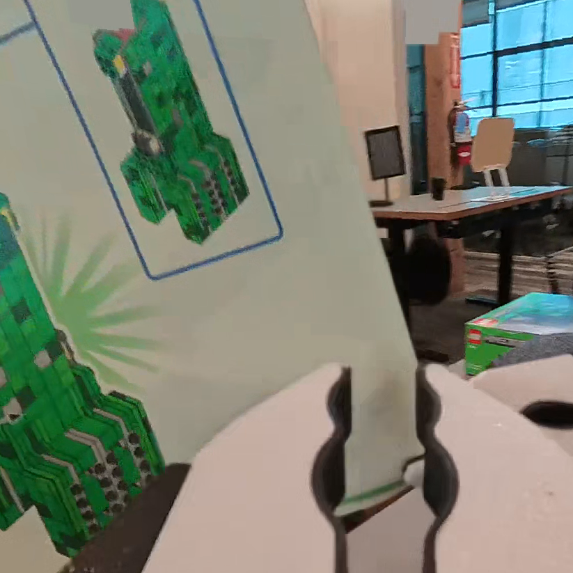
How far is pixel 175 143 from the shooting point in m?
0.156

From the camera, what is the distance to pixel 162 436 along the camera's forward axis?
16.5 centimetres

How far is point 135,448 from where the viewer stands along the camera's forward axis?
0.167 metres

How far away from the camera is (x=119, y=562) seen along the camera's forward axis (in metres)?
0.075

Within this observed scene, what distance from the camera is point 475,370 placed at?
2.520ft

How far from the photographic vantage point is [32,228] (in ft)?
0.563

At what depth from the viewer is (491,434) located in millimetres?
94

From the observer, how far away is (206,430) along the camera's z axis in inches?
6.32

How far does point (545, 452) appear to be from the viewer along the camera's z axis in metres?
0.087
